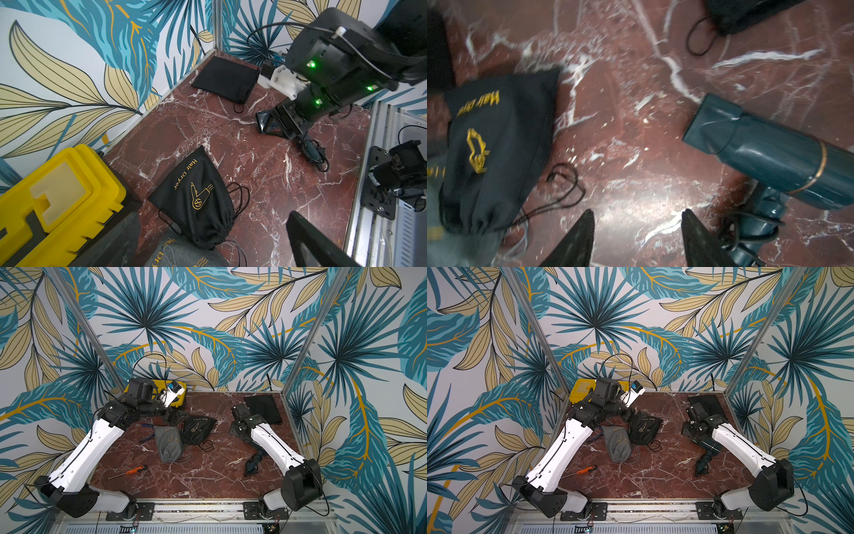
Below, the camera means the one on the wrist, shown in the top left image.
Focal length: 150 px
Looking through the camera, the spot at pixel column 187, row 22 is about 611 millimeters away.
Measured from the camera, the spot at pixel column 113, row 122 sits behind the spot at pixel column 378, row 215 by 127 millimeters.
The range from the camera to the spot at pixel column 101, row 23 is 383 millimeters.
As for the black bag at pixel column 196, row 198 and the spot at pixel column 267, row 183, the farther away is the spot at pixel column 267, row 183.
